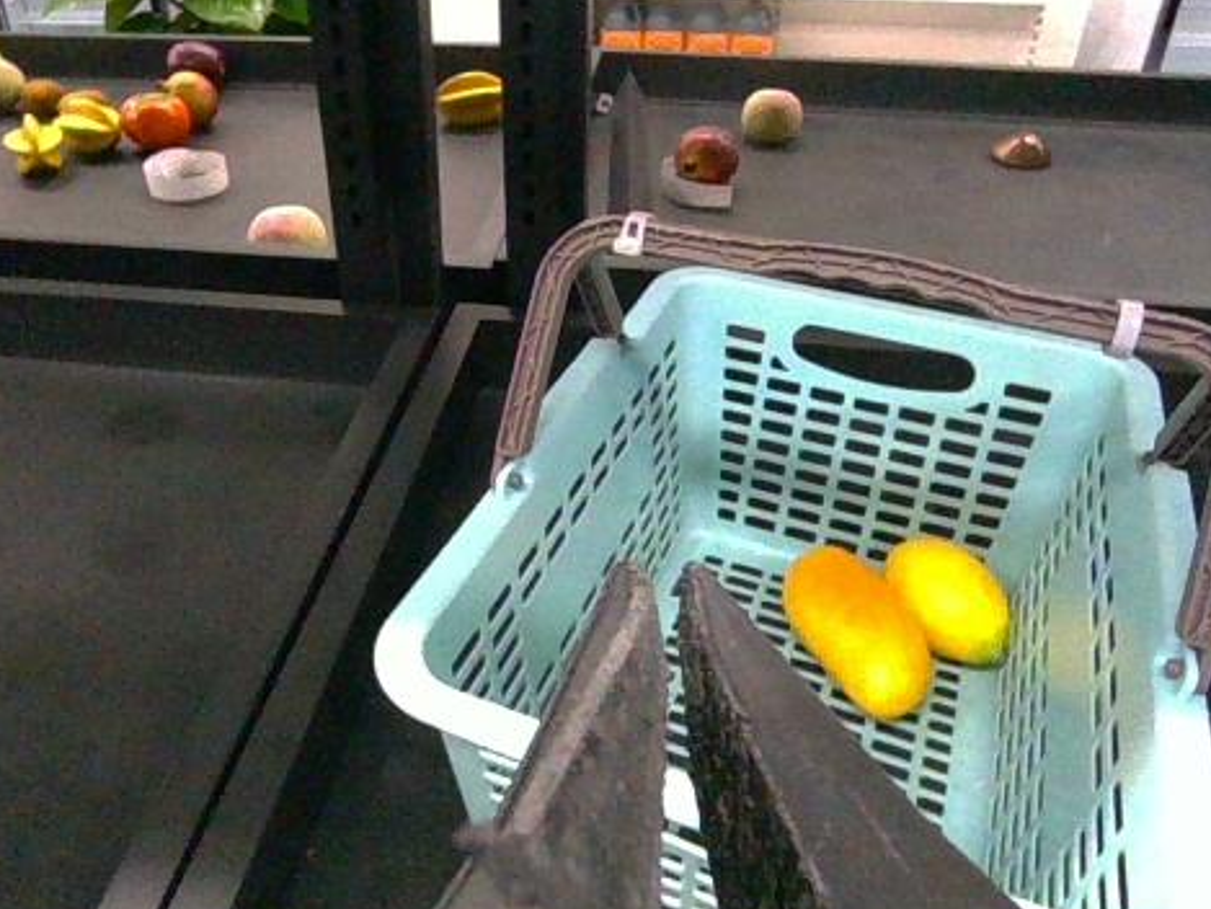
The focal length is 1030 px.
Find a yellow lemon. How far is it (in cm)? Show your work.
Pixel: (948, 600)
Edges: (917, 538), (995, 663)
Size in pixels = √((995 - 917)² + (663 - 538)²) = 147 px
True size ≈ 8.3 cm
Depth = focal length × true size / size in pixels = 1030 × 8.3 / 147 = 58.2 cm
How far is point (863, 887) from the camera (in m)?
0.059
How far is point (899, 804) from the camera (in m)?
0.064
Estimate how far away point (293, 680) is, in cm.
55.5
